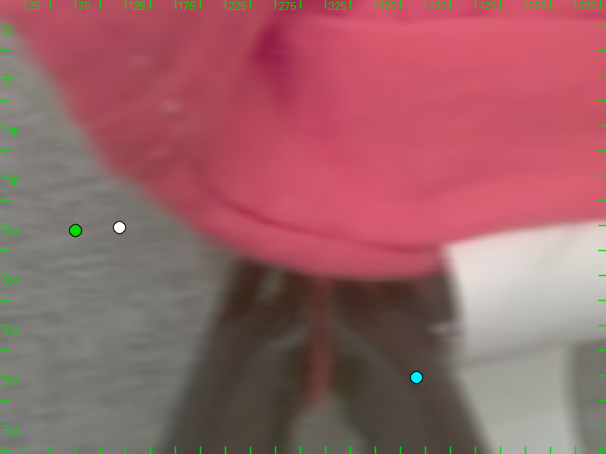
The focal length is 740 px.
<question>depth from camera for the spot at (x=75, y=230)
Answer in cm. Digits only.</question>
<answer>9.7</answer>
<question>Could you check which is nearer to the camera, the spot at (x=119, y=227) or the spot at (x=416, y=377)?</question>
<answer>spot at (x=416, y=377)</answer>
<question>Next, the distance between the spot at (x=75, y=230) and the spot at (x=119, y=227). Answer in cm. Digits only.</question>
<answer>0.6</answer>
